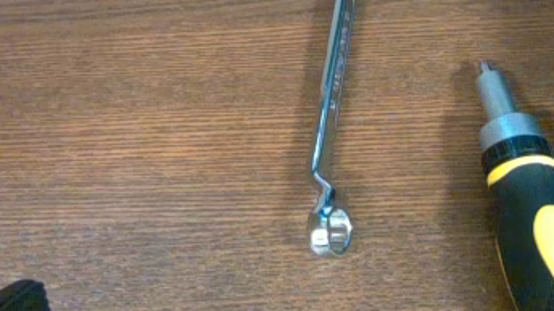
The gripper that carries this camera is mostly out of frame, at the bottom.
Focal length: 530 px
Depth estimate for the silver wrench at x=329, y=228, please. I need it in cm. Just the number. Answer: 19.3
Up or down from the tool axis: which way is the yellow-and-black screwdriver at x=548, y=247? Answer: down
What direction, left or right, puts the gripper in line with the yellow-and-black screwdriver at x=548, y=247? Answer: right
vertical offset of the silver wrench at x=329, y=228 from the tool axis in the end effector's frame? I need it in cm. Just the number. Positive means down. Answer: 4.8
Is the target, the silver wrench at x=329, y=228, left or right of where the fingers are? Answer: right
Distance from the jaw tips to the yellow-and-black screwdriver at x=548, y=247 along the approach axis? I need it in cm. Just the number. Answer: 5.5
